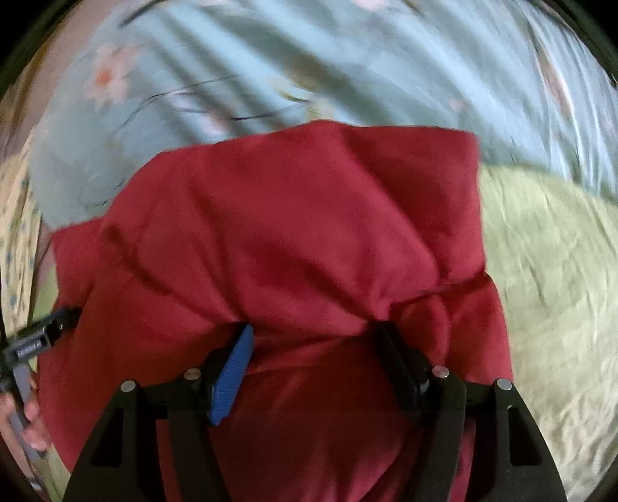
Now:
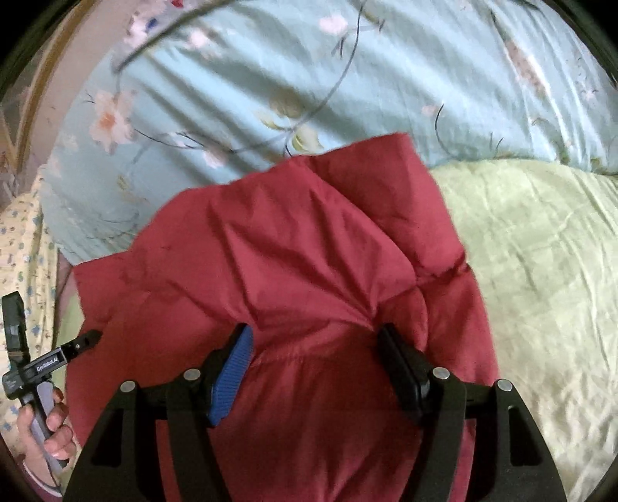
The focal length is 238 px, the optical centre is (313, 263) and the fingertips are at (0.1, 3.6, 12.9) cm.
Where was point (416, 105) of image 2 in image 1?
[444, 97]
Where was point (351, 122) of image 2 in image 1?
[372, 103]
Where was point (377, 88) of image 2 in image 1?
[405, 72]
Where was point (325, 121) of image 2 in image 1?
[344, 97]
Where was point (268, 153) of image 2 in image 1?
[277, 124]
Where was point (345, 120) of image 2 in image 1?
[367, 100]
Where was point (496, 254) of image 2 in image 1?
[510, 265]
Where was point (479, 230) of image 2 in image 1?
[494, 237]
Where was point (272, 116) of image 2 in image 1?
[286, 84]
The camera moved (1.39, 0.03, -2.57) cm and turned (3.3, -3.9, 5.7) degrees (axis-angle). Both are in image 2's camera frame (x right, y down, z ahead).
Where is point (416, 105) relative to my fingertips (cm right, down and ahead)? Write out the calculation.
In image 1: (444, 97)
Lens distortion: too large to triangulate
Estimated depth ~ 18.2 cm
Right of the camera ~ 10.3 cm
Down from the camera ~ -15.8 cm
From the fingertips = (right, down, depth) - fingertips = (10.3, -15.8, 18.2) - (0.1, 3.6, 12.9) = (10.2, -19.4, 5.3) cm
Between the fingers? no
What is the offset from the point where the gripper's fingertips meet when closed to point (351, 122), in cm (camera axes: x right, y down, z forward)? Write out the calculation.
In image 1: (372, 103)
Lens distortion: too large to triangulate
Estimated depth ~ 20.7 cm
Right of the camera ~ 3.8 cm
Down from the camera ~ -14.2 cm
From the fingertips = (right, down, depth) - fingertips = (3.8, -14.2, 20.7) - (0.1, 3.6, 12.9) = (3.7, -17.8, 7.8) cm
Between the fingers? no
